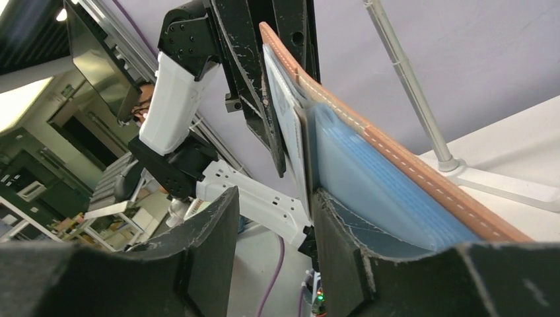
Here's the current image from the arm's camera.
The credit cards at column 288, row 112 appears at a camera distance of 13 cm.
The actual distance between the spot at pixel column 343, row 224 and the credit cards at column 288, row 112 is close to 6 cm.
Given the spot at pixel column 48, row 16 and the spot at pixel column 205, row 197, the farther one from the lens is the spot at pixel column 48, row 16.
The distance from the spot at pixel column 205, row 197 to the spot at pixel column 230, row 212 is 38 cm.
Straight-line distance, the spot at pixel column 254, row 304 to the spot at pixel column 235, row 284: 11 cm.
